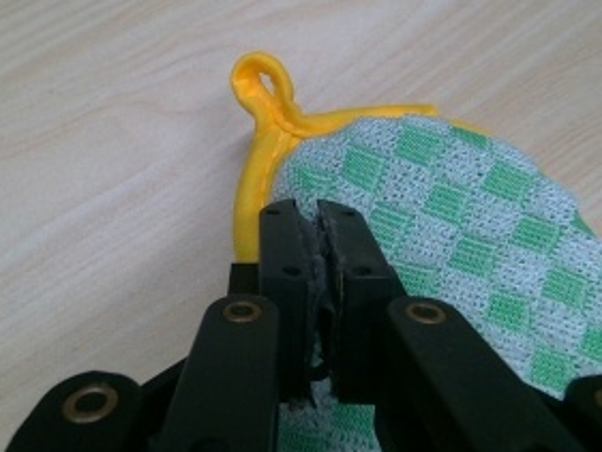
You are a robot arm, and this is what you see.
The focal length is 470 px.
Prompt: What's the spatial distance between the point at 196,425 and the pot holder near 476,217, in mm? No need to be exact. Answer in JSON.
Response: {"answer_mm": 102}

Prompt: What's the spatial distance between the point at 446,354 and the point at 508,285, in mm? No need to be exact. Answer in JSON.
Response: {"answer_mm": 69}

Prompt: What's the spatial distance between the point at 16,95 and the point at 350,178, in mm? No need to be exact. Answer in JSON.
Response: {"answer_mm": 123}

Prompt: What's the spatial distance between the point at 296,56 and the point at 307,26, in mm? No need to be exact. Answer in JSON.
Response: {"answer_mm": 13}

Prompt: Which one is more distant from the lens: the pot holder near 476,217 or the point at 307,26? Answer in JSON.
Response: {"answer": "point at 307,26"}

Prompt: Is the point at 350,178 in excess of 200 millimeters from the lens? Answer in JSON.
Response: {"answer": false}

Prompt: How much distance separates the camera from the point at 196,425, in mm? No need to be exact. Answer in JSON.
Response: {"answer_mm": 51}

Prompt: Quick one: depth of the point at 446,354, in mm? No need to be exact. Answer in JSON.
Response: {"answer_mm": 65}

